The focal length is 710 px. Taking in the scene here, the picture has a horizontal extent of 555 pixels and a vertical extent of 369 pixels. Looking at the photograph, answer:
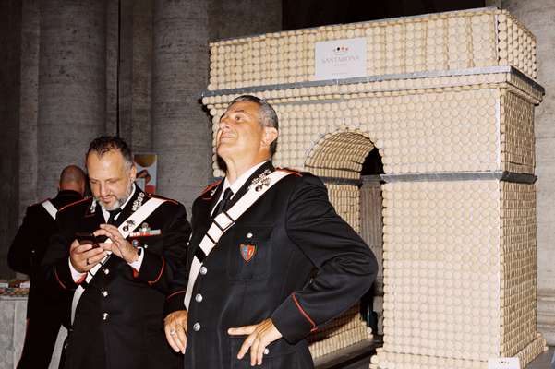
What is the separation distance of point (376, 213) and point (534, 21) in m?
3.35

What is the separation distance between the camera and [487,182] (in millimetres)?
6289

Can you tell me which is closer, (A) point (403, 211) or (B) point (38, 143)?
(A) point (403, 211)

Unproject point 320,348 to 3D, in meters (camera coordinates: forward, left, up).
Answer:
(7.71, -0.47, -1.79)

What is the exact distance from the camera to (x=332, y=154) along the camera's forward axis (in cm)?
773

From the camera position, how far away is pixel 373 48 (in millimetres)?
6836

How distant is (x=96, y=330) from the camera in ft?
11.1

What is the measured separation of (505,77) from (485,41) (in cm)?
40

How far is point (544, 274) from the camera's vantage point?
7242 millimetres

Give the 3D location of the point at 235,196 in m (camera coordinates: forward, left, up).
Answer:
(2.80, 0.17, -0.05)

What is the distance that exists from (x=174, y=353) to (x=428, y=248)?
3598 mm

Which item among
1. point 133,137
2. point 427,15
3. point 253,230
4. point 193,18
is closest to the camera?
point 253,230

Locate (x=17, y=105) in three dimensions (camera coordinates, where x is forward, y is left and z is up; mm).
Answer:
(10953, 4039, 1225)

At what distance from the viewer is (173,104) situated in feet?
30.6

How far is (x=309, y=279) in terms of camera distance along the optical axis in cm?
290

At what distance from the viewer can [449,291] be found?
6445 millimetres

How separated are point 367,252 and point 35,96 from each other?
958cm

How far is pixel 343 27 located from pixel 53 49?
4520mm

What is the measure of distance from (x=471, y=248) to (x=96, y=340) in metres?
3.96

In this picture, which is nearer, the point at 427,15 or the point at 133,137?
the point at 427,15

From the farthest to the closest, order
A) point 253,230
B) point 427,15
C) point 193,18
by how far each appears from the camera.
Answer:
1. point 193,18
2. point 427,15
3. point 253,230

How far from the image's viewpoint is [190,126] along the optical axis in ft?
30.5

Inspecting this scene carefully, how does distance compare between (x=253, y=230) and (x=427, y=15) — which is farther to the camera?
(x=427, y=15)
